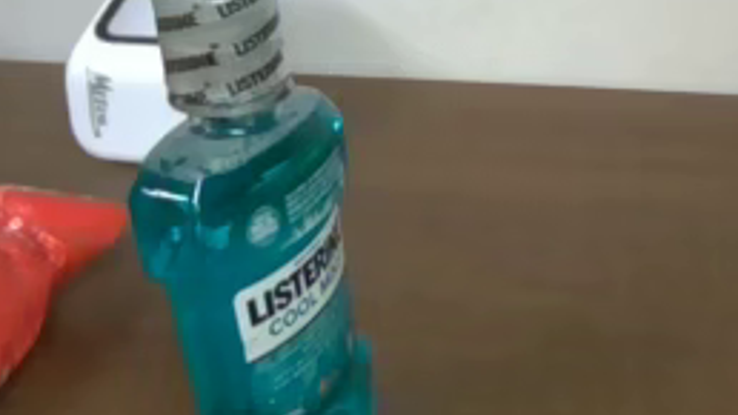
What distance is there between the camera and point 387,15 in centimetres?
63.7

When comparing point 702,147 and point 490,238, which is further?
point 702,147

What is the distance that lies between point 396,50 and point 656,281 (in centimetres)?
29.4

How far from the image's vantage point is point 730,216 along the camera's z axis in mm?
459

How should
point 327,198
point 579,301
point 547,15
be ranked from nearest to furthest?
point 327,198
point 579,301
point 547,15

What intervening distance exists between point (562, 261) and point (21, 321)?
230 millimetres

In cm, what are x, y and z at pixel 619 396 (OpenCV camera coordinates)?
(9.8, 7.4, 35.3)

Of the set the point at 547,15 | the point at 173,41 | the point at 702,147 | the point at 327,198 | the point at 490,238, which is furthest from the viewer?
the point at 547,15

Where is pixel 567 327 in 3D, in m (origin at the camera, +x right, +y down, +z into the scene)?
(0.086, 0.052, 0.394)

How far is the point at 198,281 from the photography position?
0.871ft

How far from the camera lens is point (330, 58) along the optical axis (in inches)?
26.14

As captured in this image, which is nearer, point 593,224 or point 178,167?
point 178,167

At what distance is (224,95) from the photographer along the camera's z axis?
258 millimetres

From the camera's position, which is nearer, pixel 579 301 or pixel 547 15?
pixel 579 301

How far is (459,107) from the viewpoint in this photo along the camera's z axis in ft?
1.976

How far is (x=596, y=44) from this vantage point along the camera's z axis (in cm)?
60.7

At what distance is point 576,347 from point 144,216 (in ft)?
0.642

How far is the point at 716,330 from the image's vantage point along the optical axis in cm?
38.1

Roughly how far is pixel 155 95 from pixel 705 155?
0.309m

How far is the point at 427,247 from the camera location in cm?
46.0

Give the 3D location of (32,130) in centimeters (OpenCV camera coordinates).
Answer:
(-19.7, -4.7, 61.1)

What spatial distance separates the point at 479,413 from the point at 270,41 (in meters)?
0.169

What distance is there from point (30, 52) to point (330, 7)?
227 millimetres
